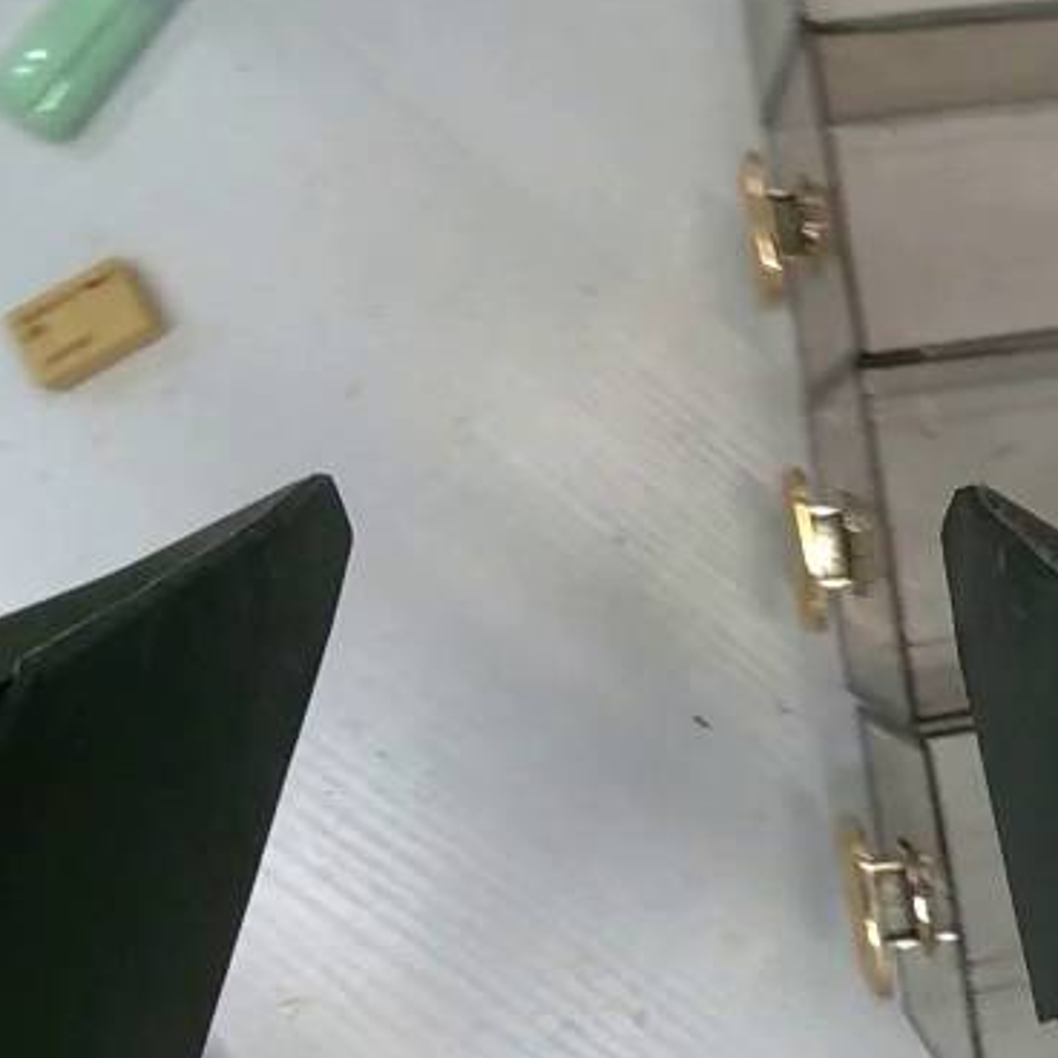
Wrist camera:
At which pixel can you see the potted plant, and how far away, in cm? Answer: No potted plant in view.
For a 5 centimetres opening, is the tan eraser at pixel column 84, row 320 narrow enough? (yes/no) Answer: Yes.
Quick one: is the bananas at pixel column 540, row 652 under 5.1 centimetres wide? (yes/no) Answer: No bananas in view.
